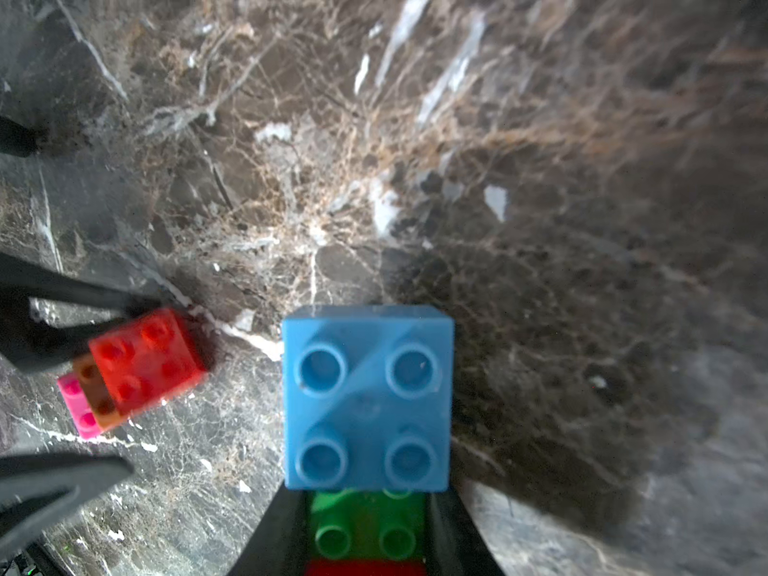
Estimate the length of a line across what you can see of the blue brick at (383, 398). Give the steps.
Actual size ≈ 3.5 cm
Opposite edges: (285, 398), (451, 399)
Size in pixels = √((451 − 285)² + (399 − 398)²) = 166 px
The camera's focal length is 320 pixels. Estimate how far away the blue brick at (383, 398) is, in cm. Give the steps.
Distance from the camera = focal length × actual size ÷ size in pixels = 320 × 3.5 ÷ 166 = 6.7 cm
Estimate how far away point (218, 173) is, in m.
0.12
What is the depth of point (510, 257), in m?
0.08
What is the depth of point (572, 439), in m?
0.08
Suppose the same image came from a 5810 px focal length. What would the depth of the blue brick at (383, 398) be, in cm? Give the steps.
Distance from the camera = focal length × actual size ÷ size in pixels = 5810 × 3.5 ÷ 166 = 122.5 cm
